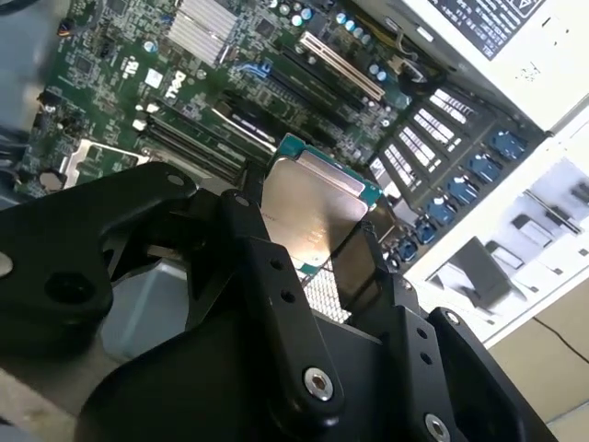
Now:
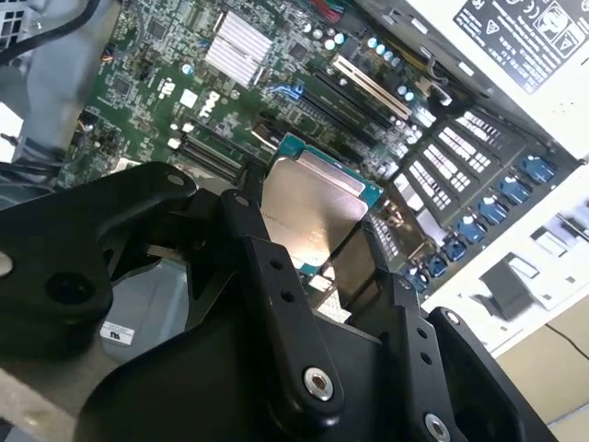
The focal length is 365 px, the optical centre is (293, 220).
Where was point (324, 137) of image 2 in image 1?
[296, 120]
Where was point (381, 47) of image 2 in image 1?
[350, 23]
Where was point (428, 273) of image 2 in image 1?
[399, 258]
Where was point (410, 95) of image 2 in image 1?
[383, 74]
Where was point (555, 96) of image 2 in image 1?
[517, 61]
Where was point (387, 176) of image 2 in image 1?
[363, 161]
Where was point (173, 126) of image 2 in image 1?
[138, 107]
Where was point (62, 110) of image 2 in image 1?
[22, 91]
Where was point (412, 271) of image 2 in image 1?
[384, 256]
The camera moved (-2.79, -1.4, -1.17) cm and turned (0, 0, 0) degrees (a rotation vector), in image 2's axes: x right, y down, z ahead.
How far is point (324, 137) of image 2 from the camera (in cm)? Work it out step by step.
Same point in image 1: (296, 120)
Lens distortion: small
Without the rotation = (296, 120) rotated by (0, 0, 0) degrees = (296, 120)
Parallax in x = 296 - 324 = -28 px
Pixels from centre = 296 - 293 = 3 px
Depth = (focal length * move right - pixels from centre * move ahead) / parallax = (365 * (-2.79) - 3 * (-1.17)) / (-28) = (-1018.35 - (-3.51)) / (-28) = -1014.84 / (-28) = 36.2 cm
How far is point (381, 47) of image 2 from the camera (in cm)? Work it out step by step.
Same point in image 1: (350, 23)
Lens distortion: small
Without the rotation = (350, 23) rotated by (0, 0, 0) degrees = (350, 23)
Parallax in x = 350 - 381 = -31 px
Pixels from centre = 350 - 293 = 57 px
Depth = (focal length * move right - pixels from centre * move ahead) / parallax = (365 * (-2.79) - 57 * (-1.17)) / (-31) = (-1018.35 - (-66.69)) / (-31) = -951.66 / (-31) = 30.7 cm
